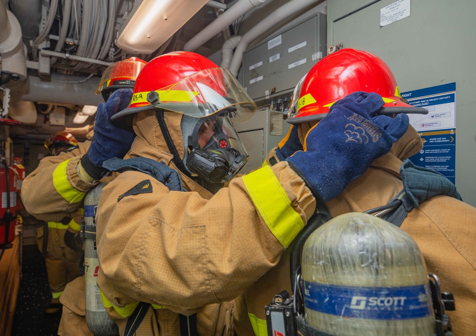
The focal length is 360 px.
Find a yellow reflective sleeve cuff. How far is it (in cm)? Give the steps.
Position in the image: (273, 204)
Edges: (254, 171), (293, 239)
Apparent size = √((293 - 254)² + (239 - 171)²) = 78 px
Actual size ≈ 17.6 cm
Distance = focal length · actual size / apparent size = 360 · 17.6 / 78 = 81.2 cm
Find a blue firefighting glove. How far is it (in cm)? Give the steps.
Position in the image: (346, 143)
Edges: (305, 182), (383, 103)
Apparent size = √((383 - 305)² + (182 - 103)²) = 111 px
Actual size ≈ 25.5 cm
Distance = focal length · actual size / apparent size = 360 · 25.5 / 111 = 82.7 cm
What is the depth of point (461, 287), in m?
0.734
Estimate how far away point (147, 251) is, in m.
0.863
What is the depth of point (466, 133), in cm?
119.4
